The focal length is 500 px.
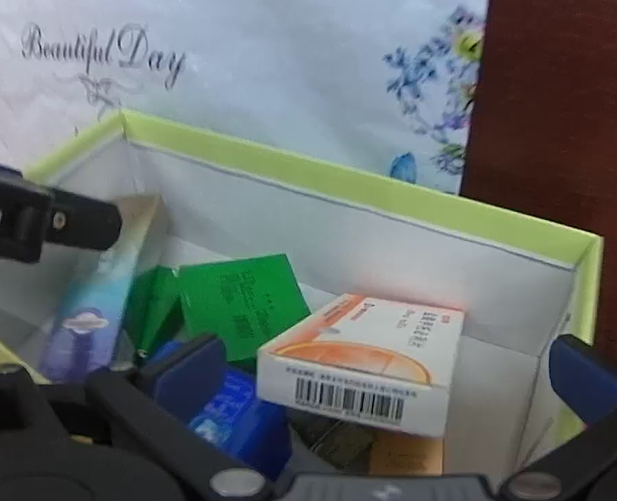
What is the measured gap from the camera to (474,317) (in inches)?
9.90

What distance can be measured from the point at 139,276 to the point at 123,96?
120 mm

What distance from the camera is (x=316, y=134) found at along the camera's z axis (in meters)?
0.250

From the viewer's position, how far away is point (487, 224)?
21.6cm

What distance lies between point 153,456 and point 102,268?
206mm

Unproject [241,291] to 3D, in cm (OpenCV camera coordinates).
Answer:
(-3.4, 2.1, 25.8)

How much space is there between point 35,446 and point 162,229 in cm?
25.3

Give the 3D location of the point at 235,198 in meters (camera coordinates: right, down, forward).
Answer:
(-0.041, -0.028, 0.283)

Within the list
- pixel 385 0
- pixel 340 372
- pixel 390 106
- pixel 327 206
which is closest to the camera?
pixel 340 372

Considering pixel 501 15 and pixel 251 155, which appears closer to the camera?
pixel 501 15

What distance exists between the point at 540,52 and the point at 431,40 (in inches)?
1.86

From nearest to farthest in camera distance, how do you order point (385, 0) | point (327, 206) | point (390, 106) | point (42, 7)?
point (385, 0)
point (390, 106)
point (327, 206)
point (42, 7)

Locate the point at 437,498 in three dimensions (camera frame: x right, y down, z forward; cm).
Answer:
(1.4, 3.0, 5.5)

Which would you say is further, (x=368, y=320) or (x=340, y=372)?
(x=368, y=320)

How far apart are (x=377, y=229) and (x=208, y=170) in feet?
0.335

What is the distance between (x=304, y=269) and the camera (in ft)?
0.948

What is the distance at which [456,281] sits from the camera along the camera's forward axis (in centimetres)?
24.1

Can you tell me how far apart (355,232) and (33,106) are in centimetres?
28.6

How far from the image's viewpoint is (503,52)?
18.8 centimetres

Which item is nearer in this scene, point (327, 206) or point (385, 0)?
point (385, 0)

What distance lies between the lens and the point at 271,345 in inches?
7.00

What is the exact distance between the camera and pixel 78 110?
0.329 meters

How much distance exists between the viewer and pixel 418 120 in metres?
0.221
